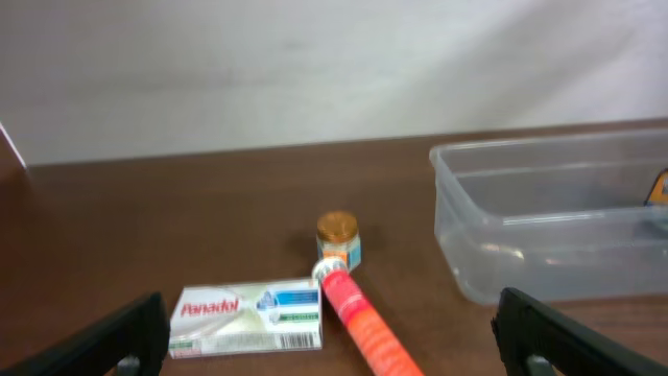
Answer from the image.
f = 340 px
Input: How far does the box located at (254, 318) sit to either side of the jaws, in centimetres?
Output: left: 6.2 cm
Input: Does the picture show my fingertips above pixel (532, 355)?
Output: yes
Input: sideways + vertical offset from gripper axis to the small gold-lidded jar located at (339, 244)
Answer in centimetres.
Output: right: 0.6 cm, down: 11.5 cm
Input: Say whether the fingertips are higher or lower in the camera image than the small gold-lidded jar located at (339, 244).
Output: lower
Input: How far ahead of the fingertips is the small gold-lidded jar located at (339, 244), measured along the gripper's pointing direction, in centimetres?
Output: 19.4 cm
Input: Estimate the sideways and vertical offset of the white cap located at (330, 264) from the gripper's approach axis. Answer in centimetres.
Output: left: 0.3 cm, down: 12.3 cm
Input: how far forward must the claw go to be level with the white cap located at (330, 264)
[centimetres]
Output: 17.4 cm
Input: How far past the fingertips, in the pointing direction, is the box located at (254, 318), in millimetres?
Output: 123 mm
